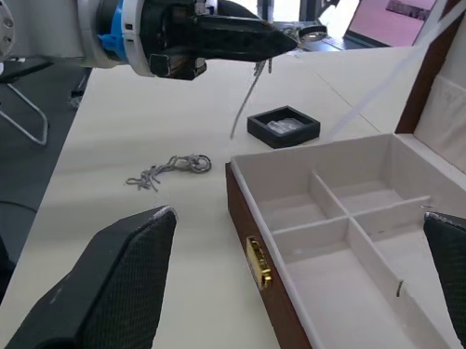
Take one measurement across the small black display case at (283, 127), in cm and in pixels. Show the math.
Real size ≈ 7.9 cm
Edges: (254, 136), (314, 119)
Apparent size = √((314 − 254)² + (136 − 119)²) = 62 px
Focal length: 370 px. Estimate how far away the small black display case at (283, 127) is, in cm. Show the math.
Depth = focal length × real size / apparent size = 370 × 7.9 / 62 = 47.1 cm
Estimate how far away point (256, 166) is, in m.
0.32
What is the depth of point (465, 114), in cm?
30.6
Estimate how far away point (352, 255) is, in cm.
29.0
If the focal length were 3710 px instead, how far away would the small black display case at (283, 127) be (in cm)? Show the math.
Depth = focal length × real size / apparent size = 3710 × 7.9 / 62 = 472.7 cm
